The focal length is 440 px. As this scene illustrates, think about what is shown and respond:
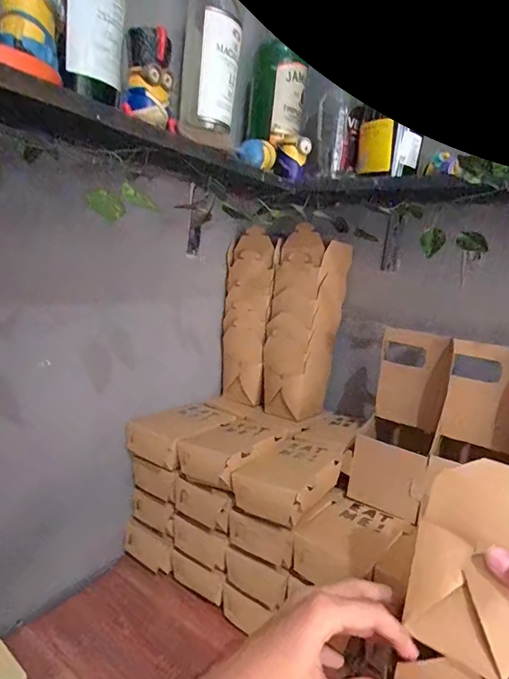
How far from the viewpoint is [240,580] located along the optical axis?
0.549 meters

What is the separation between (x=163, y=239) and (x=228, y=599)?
48.7 cm

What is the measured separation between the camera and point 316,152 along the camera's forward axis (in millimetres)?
644

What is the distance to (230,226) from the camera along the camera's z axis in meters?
0.711

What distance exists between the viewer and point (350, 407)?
767 millimetres

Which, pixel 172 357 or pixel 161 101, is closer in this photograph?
pixel 161 101

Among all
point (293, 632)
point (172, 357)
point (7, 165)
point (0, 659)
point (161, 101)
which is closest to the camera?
point (293, 632)

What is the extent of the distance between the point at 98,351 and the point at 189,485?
21.4 cm

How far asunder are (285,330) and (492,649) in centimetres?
47.6

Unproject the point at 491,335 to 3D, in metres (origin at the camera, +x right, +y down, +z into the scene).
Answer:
(0.360, -0.006, 0.664)

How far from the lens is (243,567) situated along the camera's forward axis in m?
0.546

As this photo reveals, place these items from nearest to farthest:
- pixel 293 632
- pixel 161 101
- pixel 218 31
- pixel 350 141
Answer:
1. pixel 293 632
2. pixel 161 101
3. pixel 218 31
4. pixel 350 141

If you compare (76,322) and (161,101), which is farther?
(76,322)

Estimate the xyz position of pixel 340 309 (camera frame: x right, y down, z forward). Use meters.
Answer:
(0.144, -0.051, 0.733)

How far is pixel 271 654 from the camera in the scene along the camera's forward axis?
0.288m

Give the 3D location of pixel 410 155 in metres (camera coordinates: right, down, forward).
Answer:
(0.212, -0.251, 0.597)

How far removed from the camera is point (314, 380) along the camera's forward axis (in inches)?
28.06

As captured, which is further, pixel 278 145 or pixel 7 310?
pixel 278 145

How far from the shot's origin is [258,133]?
728 millimetres

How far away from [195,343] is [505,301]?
0.477 meters

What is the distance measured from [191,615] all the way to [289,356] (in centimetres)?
38.6

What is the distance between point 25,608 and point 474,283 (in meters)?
0.751

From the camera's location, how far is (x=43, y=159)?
38.4 cm
